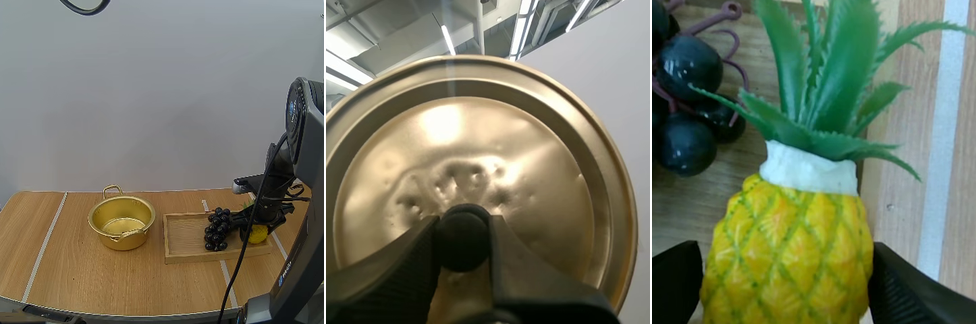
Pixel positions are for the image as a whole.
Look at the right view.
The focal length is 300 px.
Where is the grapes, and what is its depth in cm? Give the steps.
Location: (687, 65)
Edge pixels: (672, 94), (707, 44)
Apparent span = √((707 − 672)² + (94 − 44)²) = 61 px
True span ≈ 2.1 cm
Depth = focal length × true span / apparent span = 300 × 2.1 / 61 = 10.3 cm
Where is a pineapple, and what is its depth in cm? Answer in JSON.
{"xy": [788, 272], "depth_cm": 8.0}
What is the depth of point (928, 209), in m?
0.148
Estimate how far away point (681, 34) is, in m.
0.105
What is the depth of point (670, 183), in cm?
13.3
